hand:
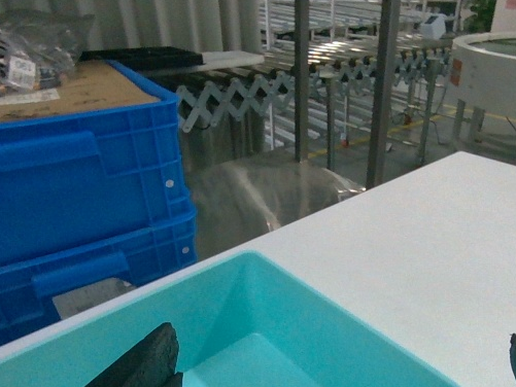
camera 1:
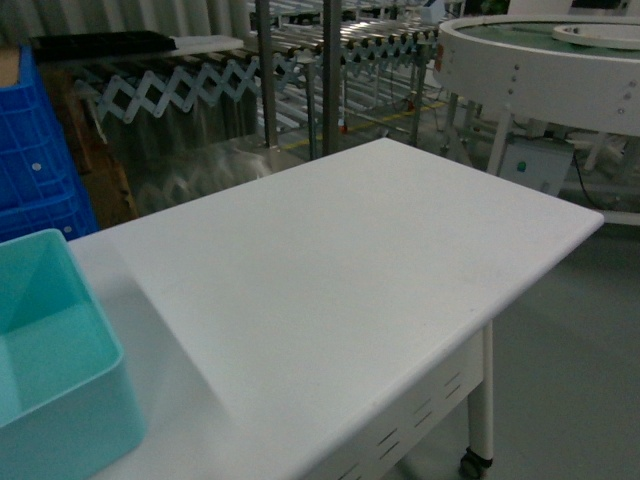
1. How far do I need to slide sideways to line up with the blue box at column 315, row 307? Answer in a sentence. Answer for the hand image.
The lateral offset of the blue box at column 315, row 307 from the gripper fingertips is 7 millimeters to the left.
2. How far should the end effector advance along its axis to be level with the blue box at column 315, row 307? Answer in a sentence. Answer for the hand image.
The approach-axis offset between the TCP and the blue box at column 315, row 307 is 192 millimeters.
